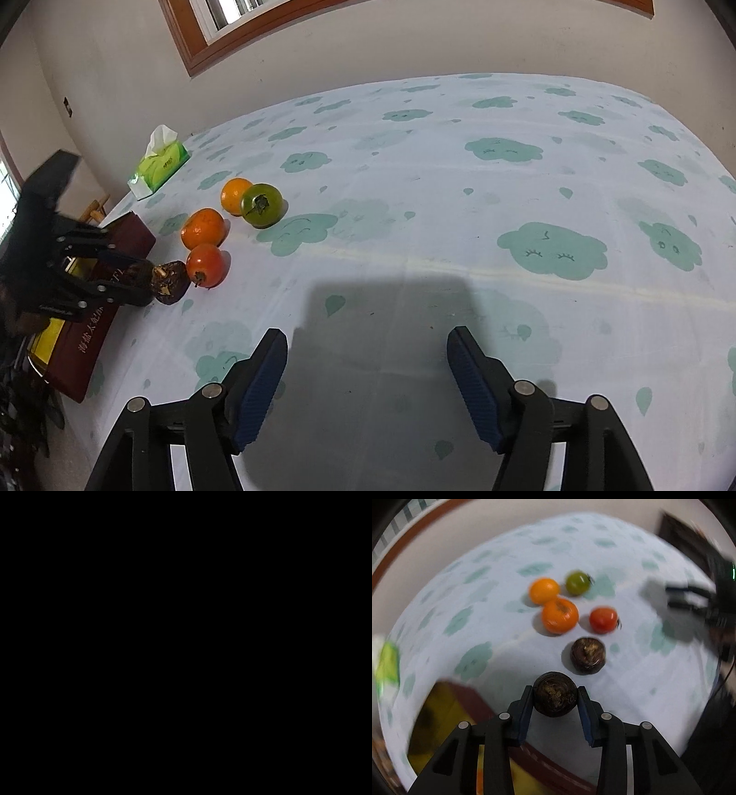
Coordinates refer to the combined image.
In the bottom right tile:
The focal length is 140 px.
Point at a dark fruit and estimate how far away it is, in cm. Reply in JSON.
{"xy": [555, 697], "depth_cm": 10.2}
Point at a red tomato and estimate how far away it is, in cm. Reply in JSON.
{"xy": [604, 620], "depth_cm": 14.0}
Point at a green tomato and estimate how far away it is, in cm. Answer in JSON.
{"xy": [577, 582], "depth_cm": 16.1}
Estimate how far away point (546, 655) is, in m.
0.158
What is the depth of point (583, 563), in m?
0.219
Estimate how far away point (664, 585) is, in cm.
19.3
